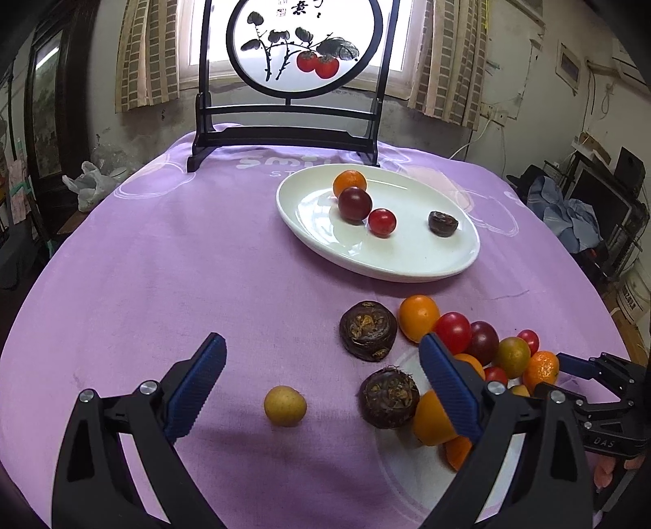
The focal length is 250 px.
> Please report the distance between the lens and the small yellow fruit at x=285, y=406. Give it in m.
Approx. 0.13 m.
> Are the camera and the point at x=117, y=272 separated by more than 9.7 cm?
Yes.
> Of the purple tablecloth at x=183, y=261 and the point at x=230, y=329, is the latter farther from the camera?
No.
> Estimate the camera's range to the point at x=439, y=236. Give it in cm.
Approx. 30 cm.
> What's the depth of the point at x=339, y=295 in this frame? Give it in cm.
Approx. 22 cm.
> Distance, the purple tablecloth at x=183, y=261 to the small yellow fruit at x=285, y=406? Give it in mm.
Approx. 176 mm.
